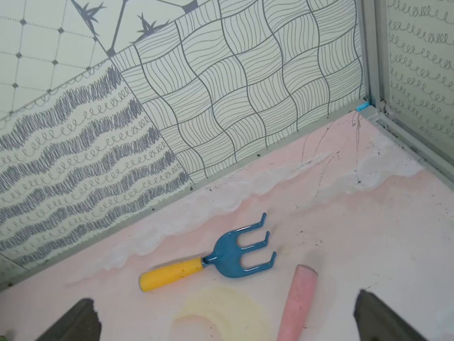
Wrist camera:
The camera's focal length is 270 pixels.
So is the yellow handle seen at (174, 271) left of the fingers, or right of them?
left
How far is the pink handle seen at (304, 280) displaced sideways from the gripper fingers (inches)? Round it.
right by 4
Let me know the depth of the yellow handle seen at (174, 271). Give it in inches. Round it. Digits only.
16
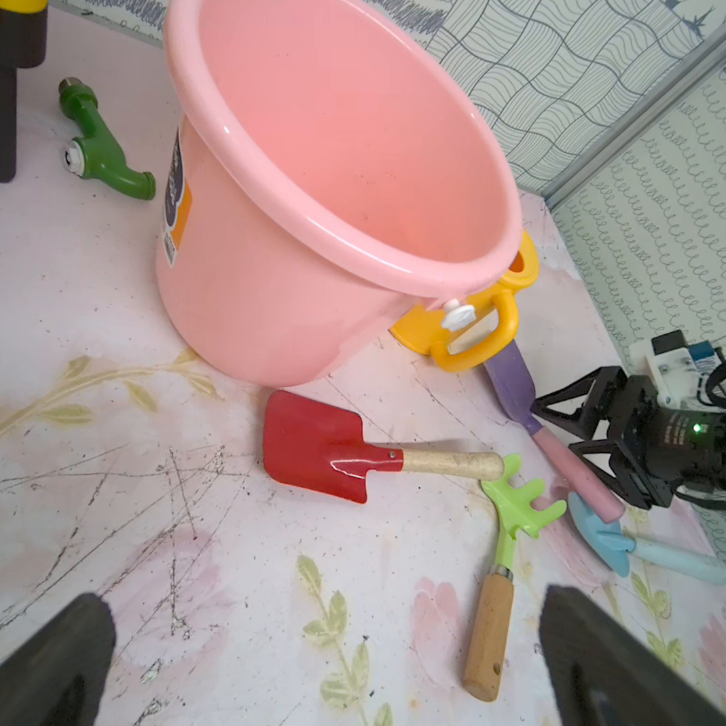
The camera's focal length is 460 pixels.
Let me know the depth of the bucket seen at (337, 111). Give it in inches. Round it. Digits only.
13
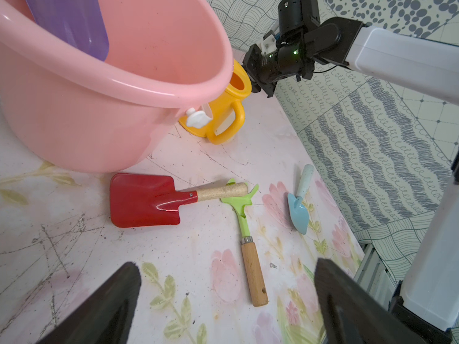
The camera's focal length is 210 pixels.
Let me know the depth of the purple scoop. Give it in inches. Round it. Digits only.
8
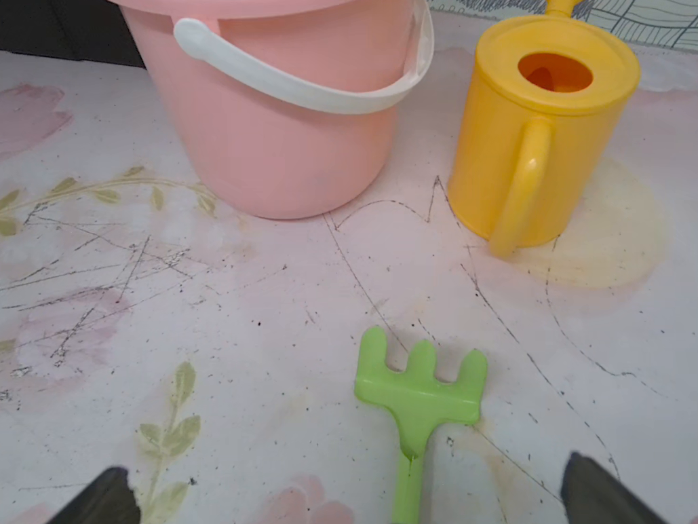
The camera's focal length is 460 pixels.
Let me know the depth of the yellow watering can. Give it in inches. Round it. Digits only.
11
